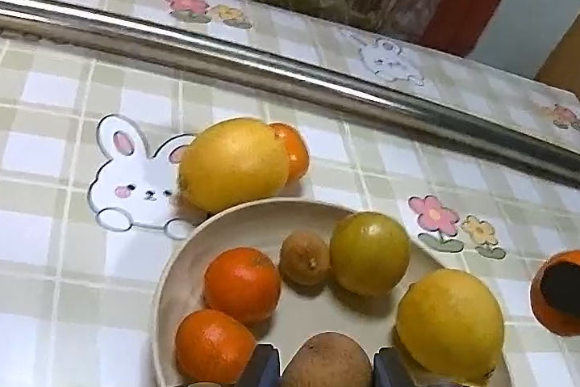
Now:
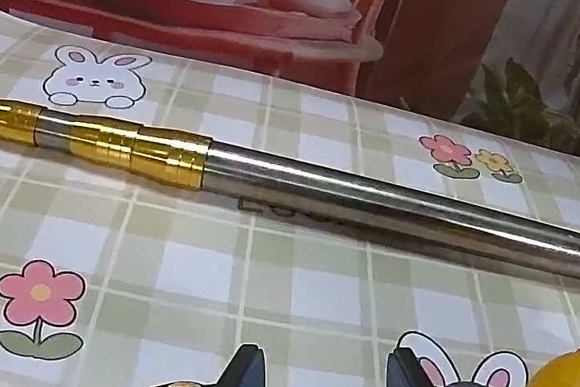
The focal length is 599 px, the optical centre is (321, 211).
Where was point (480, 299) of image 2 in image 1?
[180, 99]
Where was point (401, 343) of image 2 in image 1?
[103, 121]
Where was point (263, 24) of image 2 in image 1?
out of view
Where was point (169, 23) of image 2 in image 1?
out of view
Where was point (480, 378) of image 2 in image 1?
[165, 149]
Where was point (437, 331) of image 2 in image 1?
[136, 116]
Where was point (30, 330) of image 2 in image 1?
out of view
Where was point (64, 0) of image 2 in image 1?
out of view
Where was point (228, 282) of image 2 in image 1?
out of view
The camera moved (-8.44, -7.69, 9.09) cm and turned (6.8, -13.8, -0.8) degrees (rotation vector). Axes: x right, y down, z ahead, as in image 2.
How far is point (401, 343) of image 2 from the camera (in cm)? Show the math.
Same point in image 1: (103, 121)
Lens distortion: too large to triangulate
Estimated depth ≈ 28.1 cm
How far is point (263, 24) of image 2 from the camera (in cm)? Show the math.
Same point in image 1: out of view, so can't triangulate
Estimated depth ≈ 58.5 cm
